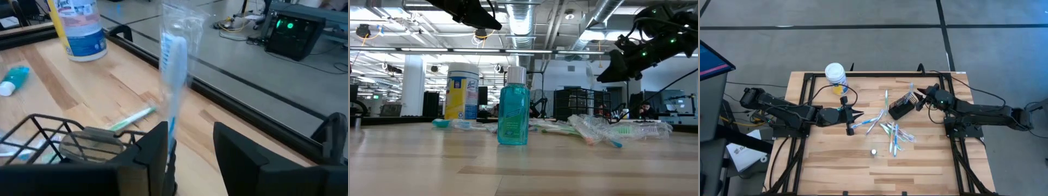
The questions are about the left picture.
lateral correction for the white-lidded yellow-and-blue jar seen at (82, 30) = left
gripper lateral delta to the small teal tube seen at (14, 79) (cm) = left: 35
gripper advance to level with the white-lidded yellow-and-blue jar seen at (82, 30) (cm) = 35
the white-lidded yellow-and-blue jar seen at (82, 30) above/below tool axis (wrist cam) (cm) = up: 6
